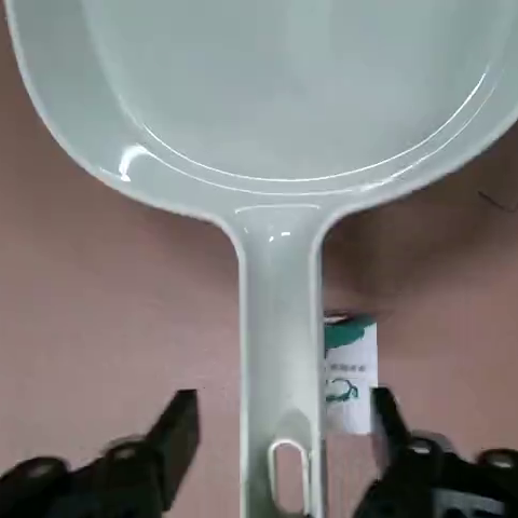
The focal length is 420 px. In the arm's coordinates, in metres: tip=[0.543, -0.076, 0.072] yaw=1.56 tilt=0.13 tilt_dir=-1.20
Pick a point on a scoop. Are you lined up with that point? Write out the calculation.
Scoop: pixel (267, 119)
Where the gripper would land: (287, 407)
Error right in the image ≈ -0.018 m
Error up in the image ≈ 0.114 m
Image right, in the arm's axes = (cos(yaw), sin(yaw)) = (cos(1.56), sin(1.56)) = (0.011, 1.000)
Image up, in the arm's axes = (-sin(yaw), cos(yaw)) = (-1.000, 0.011)
Move = error right * image right + error up * image up = -0.018 * (0.011, 1.000) + 0.114 * (-1.000, 0.011) = (-0.114, -0.017) m
Target = tip + move = (0.543, -0.076) + (-0.114, -0.017) = (0.429, -0.093) m
Distance to move = sqrt((-0.114)^2 + (-0.017)^2) = 0.115 m
Lined up (within 0.02 m)? 0.115 >= 0.02, so no
